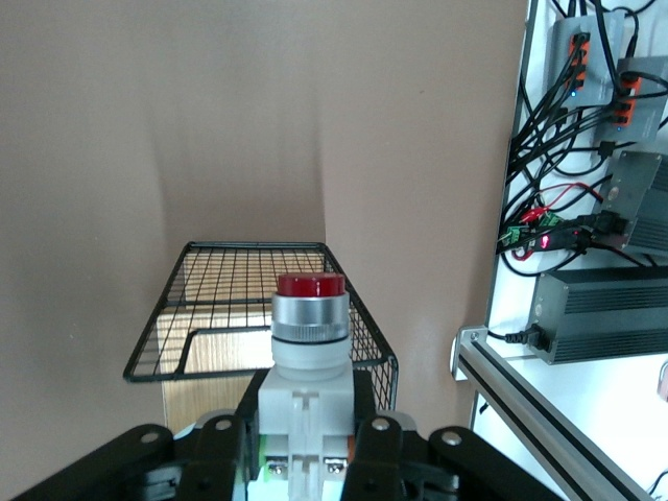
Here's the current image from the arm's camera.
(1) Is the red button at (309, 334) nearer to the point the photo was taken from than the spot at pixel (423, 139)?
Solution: Yes.
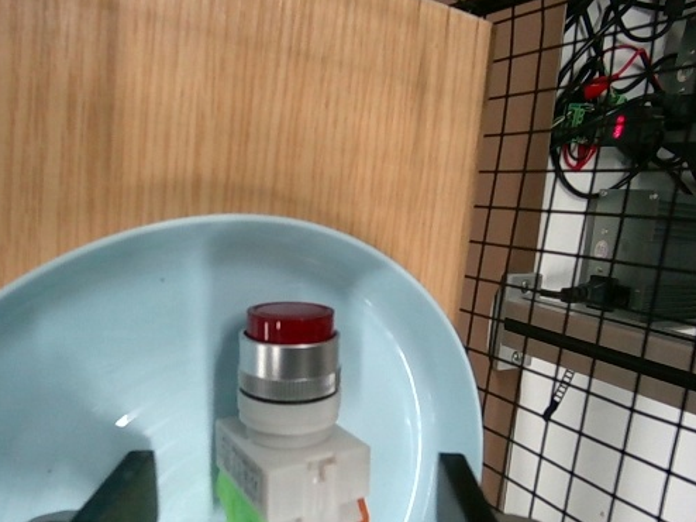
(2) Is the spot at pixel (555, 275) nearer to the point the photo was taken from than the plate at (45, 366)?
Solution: No.
